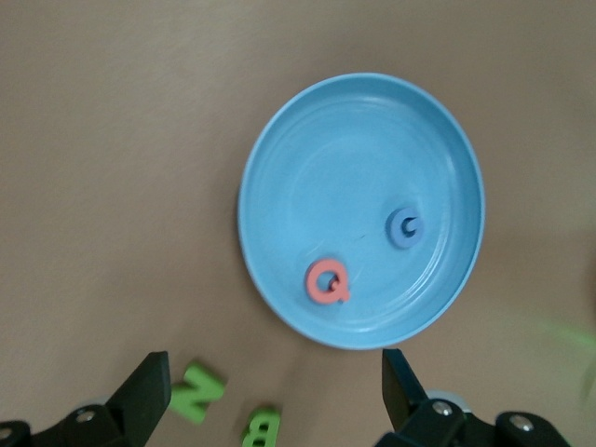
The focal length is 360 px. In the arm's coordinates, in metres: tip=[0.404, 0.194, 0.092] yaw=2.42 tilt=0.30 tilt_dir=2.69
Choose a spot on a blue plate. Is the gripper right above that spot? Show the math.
Blue plate: pixel (363, 153)
Where the gripper would land: (244, 302)
Gap right in the picture ≈ 0.093 m
Gap up in the picture ≈ 0.110 m
Picture right, in the arm's axes = (cos(yaw), sin(yaw)) = (cos(2.42), sin(2.42)) = (-0.751, 0.661)
Picture up, in the arm's axes = (-sin(yaw), cos(yaw)) = (-0.661, -0.751)
Move = gap right × picture right + gap up × picture up = 0.093 × (-0.751, 0.661) + 0.110 × (-0.661, -0.751) = (-0.143, -0.021) m
New position = tip + move = (0.404, 0.194) + (-0.143, -0.021) = (0.261, 0.173) m
Distance to move = √((-0.143)² + (-0.021)²) = 0.145 m
Lined up (within 0.02 m)? 0.145 ≥ 0.02, so no
